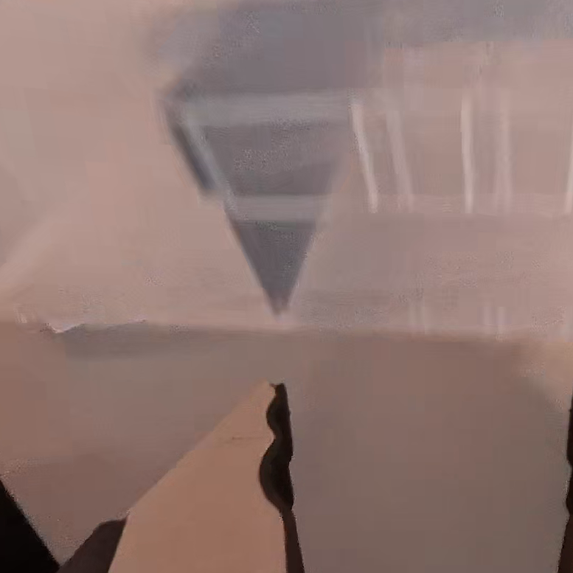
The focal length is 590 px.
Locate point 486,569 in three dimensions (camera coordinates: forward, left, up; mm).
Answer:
(319, -119, -170)

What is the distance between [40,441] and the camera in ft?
1.326

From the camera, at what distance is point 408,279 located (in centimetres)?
17.1

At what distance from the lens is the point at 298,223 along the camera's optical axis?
0.547ft

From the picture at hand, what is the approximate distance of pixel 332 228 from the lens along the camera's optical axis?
16.5 centimetres

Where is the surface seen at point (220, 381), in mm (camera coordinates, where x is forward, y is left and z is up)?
(442, 44, -70)

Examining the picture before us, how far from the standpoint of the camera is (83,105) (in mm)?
157

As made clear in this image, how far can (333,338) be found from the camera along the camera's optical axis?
475mm

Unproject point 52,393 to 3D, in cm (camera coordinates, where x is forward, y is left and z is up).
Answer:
(43.4, 14.8, -7.6)

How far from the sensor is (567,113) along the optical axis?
122mm

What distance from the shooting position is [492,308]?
17.2 centimetres

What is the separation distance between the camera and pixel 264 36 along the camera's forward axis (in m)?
0.131
